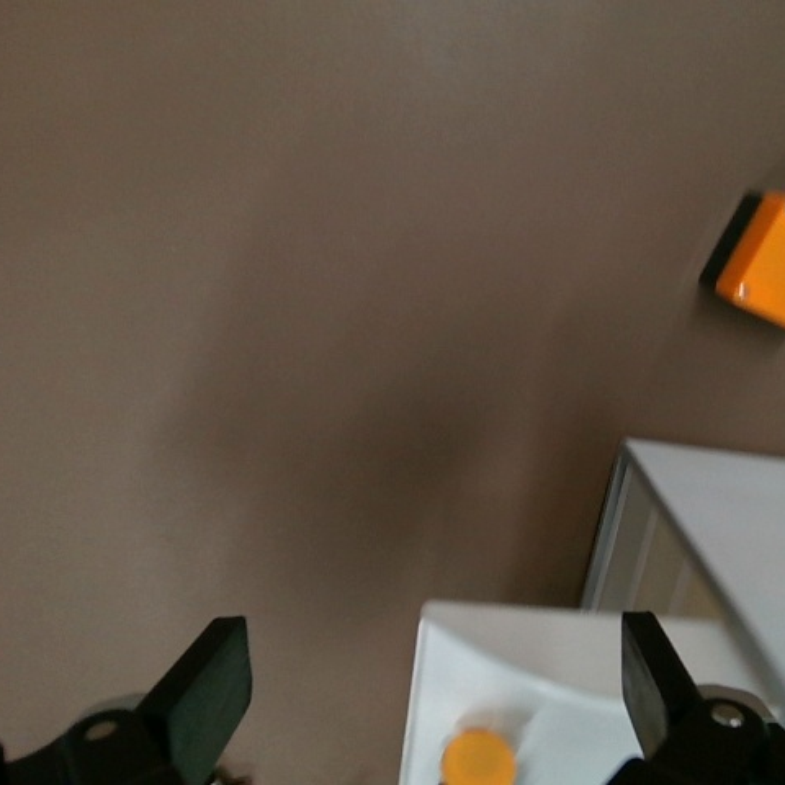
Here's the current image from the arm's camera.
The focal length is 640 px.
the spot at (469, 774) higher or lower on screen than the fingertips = lower
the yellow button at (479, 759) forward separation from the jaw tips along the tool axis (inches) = 4.5
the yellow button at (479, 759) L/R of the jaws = right
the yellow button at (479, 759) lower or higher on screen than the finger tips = lower
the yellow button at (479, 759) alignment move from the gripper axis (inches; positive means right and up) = (0.5, -4.9)
